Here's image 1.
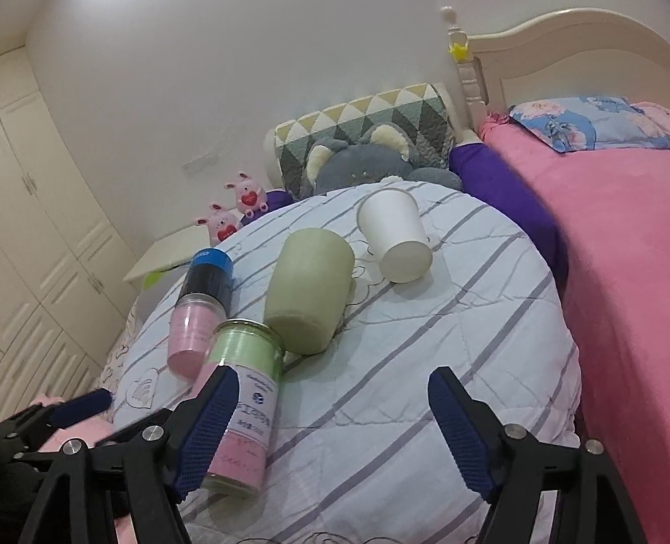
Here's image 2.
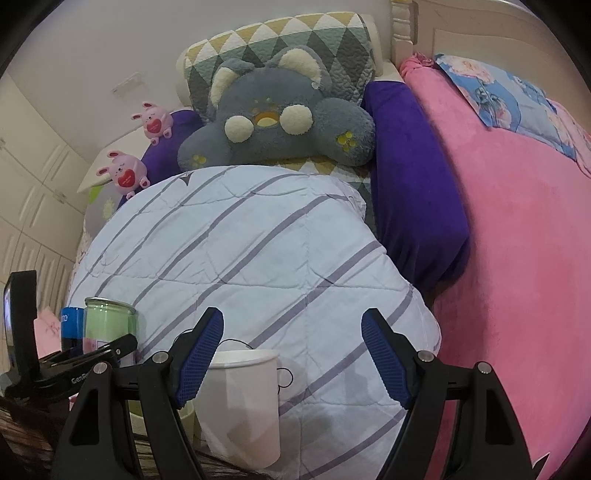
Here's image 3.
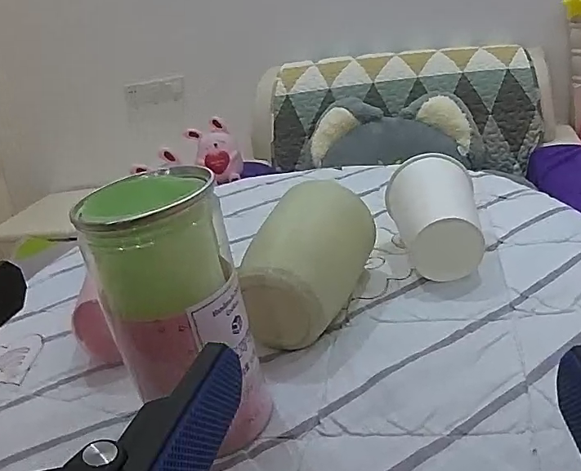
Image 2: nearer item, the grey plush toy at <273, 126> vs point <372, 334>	point <372, 334>
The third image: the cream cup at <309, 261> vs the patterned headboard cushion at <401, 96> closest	the cream cup
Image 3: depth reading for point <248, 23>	138.1 cm
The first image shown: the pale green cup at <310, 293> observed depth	25.4 cm
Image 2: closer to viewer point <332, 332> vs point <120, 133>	point <332, 332>
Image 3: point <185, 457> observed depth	8.8 cm
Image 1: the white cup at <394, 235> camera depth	27.9 cm
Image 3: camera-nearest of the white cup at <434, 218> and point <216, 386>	point <216, 386>
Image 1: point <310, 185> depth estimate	105.4 cm
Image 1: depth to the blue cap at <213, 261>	38.7 cm
